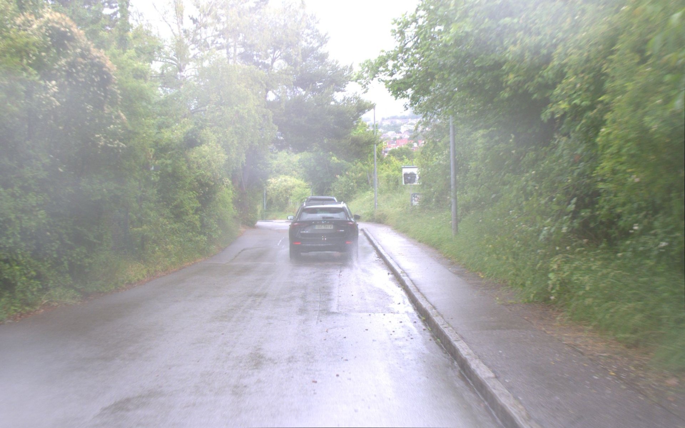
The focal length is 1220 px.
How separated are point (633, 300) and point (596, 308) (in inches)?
16.2

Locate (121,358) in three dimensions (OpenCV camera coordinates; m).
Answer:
(-2.09, 1.42, 11.68)

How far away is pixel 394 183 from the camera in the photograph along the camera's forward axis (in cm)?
7739

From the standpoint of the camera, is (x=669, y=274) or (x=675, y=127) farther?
(x=669, y=274)

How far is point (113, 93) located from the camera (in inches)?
689

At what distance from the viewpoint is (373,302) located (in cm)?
1872

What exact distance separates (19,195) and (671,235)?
8.61 metres

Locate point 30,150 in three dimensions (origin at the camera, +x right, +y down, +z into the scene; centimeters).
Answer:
(-425, -81, 1676)

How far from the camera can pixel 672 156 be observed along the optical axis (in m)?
8.95

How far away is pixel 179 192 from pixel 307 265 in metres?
3.55

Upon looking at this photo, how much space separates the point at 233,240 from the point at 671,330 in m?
28.7

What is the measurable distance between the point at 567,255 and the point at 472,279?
6.02 m

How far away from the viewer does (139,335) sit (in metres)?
13.9

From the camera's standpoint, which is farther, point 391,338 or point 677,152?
point 391,338

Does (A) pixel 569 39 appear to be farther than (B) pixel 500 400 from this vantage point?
Yes

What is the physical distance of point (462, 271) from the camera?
22.3 meters

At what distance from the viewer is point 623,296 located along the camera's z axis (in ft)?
36.6

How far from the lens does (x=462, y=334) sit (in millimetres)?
13101

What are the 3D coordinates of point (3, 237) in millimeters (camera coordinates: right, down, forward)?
(-4011, 329, 14539)

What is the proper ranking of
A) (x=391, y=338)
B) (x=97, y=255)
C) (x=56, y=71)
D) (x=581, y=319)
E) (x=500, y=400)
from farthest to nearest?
(x=97, y=255) > (x=56, y=71) > (x=391, y=338) > (x=581, y=319) > (x=500, y=400)

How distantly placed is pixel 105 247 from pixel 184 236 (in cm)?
862

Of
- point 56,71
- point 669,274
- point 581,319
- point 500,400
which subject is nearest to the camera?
point 500,400

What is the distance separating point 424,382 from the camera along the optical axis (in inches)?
425
